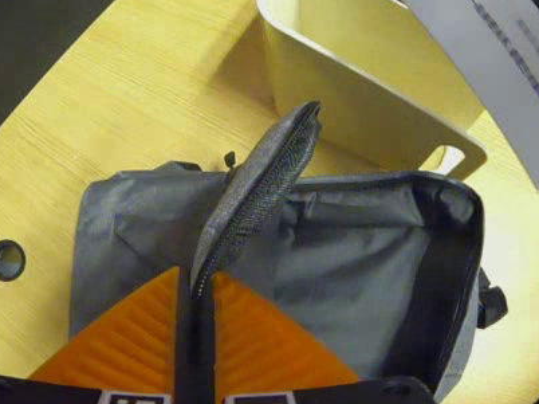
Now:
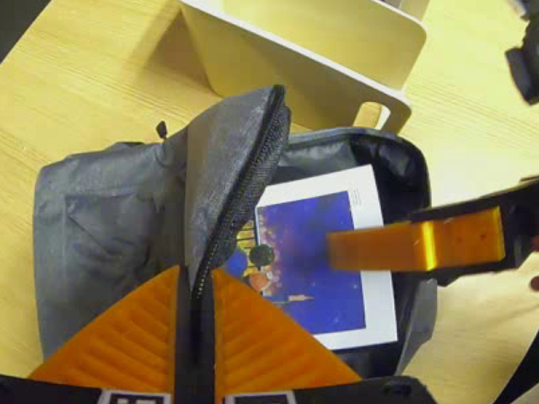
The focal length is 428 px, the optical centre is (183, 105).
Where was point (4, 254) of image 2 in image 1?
[43, 264]
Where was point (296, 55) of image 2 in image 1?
[374, 88]
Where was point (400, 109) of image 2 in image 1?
[474, 154]
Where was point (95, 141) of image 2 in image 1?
[151, 158]
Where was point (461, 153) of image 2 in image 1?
[520, 200]
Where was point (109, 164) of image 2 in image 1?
[167, 187]
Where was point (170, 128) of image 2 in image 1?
[238, 156]
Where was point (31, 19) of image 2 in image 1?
[90, 22]
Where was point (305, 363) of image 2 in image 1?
on the gripper
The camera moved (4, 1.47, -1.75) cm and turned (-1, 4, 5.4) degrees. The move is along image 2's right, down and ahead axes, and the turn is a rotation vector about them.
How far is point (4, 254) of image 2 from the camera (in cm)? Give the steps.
Match in image 1: (43, 264)
Lens distortion: too large to triangulate
Depth ≈ 44.8 cm
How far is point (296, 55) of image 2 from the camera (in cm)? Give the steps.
Match in image 1: (374, 88)
Lens distortion: too large to triangulate
Depth ≈ 34.8 cm
